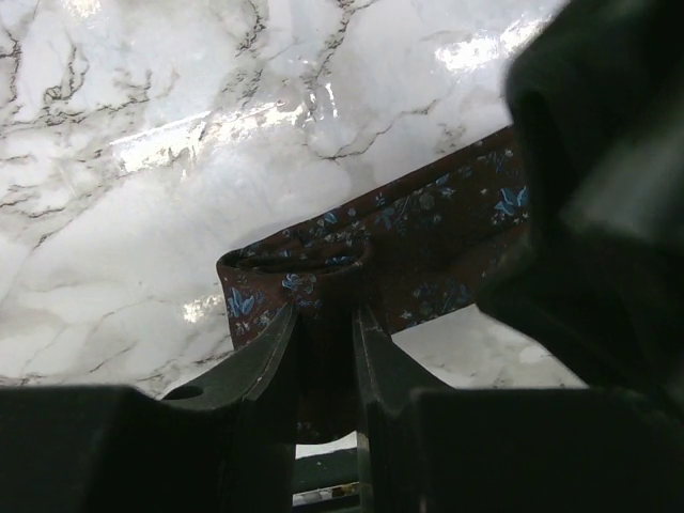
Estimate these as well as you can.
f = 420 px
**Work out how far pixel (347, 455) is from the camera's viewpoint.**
approximately 22.4 centimeters

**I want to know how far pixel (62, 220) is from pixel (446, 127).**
approximately 17.9 centimeters

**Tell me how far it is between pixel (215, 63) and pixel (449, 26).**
approximately 9.8 centimeters

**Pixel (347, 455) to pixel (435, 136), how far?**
approximately 16.9 centimeters

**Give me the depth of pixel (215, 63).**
approximately 17.4 centimeters

